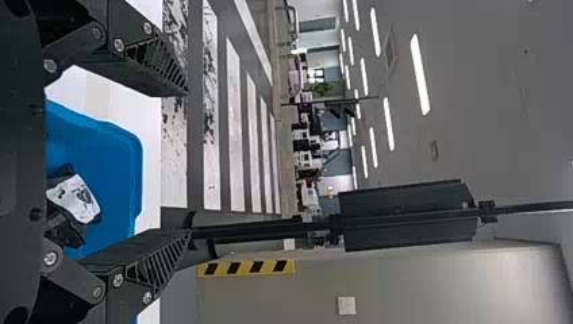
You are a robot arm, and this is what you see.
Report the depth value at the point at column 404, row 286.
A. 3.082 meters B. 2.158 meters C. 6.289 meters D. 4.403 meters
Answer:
B
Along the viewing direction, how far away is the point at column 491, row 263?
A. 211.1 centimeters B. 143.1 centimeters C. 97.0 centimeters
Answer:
A
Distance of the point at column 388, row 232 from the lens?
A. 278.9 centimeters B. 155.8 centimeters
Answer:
B
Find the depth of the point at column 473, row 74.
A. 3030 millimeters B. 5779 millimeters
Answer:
A
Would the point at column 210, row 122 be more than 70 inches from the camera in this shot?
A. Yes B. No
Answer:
A
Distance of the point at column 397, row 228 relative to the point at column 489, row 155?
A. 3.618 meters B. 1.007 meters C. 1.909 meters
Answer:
C
